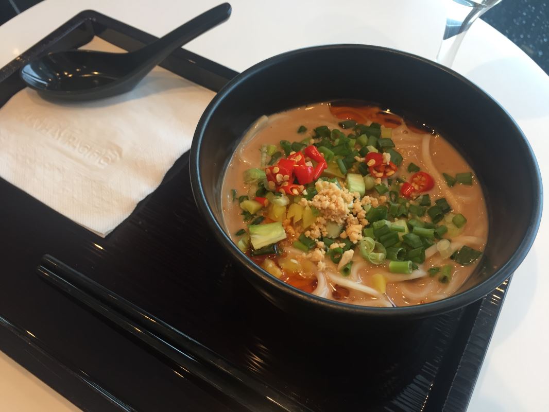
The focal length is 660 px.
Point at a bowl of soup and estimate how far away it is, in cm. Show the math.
Pixel: (366, 182)
Endpoints: (193, 149), (539, 218)
Apparent span = √((539 − 193)² + (218 − 149)²) = 353 px
Real span ≈ 17.2 cm
Distance = focal length × real span ÷ apparent span = 660 × 17.2 ÷ 353 = 32.2 cm
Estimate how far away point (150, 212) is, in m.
0.354
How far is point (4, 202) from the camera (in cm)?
35.9
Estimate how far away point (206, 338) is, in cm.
30.7
